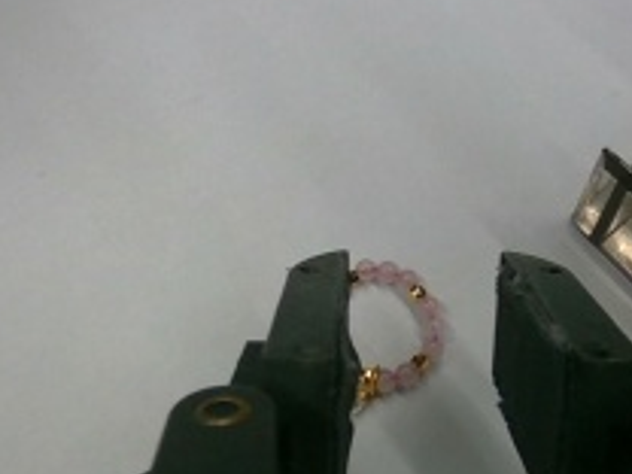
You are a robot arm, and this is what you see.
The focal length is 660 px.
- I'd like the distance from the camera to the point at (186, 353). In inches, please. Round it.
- 6in, roughly.
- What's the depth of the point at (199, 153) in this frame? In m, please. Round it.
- 0.16m, roughly.
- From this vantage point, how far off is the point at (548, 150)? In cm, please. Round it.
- Depth: 15cm.
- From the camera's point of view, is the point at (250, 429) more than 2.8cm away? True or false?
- true
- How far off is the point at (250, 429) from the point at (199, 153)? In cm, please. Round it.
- The distance is about 10cm.
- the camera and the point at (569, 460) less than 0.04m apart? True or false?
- false
